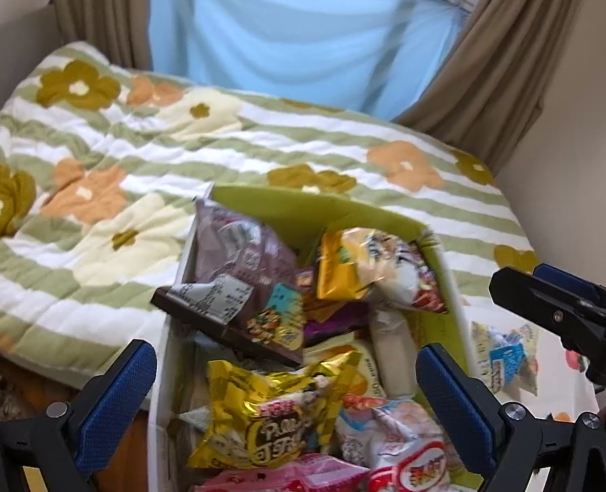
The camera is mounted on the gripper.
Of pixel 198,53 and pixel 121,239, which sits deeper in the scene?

Pixel 198,53.

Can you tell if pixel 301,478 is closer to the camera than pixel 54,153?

Yes.

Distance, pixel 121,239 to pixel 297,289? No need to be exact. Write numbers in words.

Fifty-three centimetres.

